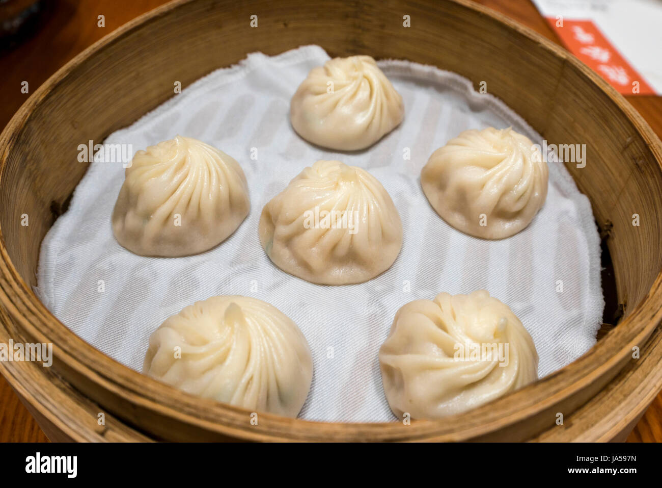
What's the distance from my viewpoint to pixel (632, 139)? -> 26.5 centimeters.
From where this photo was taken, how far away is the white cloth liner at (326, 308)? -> 26.4 centimeters.
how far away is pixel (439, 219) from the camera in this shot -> 29.3 centimeters.
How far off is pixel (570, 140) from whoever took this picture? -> 30.0 centimeters.
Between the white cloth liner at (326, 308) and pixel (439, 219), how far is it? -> 6.0 centimeters.
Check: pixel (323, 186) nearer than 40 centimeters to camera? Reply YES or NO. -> YES.
